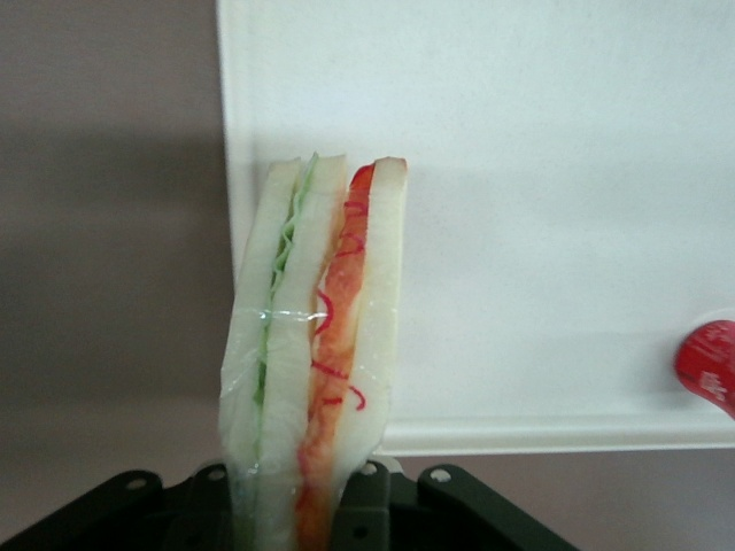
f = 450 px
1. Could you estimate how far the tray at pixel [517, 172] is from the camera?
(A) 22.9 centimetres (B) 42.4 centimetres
A
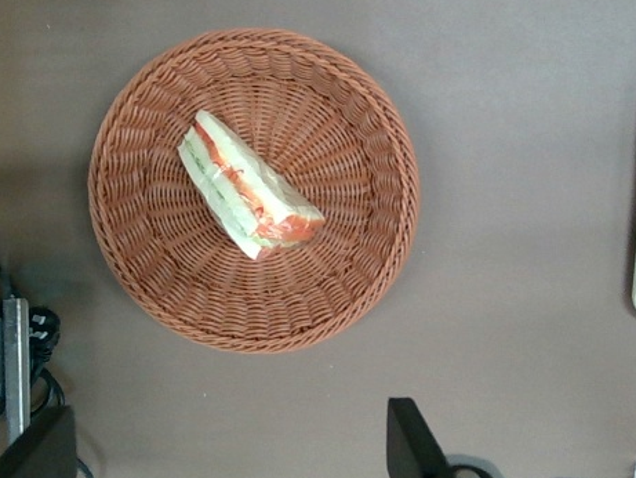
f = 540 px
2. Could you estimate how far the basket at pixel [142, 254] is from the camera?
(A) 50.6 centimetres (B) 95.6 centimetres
A
